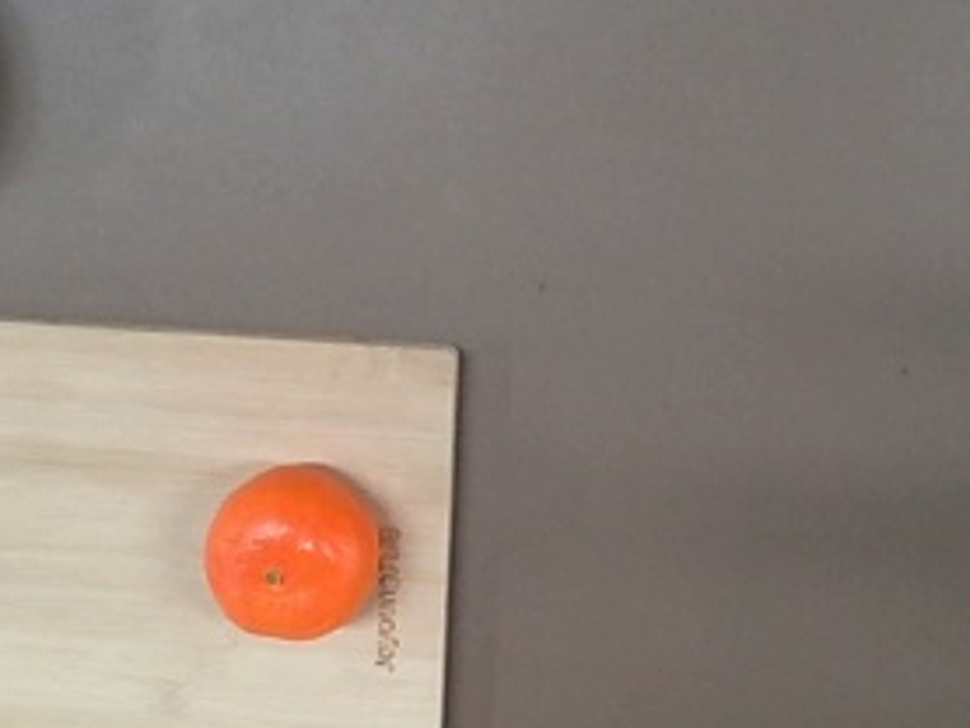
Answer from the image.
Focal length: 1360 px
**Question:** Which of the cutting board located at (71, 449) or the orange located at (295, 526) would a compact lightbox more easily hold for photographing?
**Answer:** the orange

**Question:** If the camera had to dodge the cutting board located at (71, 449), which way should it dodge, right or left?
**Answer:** right

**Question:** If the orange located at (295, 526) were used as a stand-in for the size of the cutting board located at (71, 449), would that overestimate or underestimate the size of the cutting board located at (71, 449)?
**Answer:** underestimate

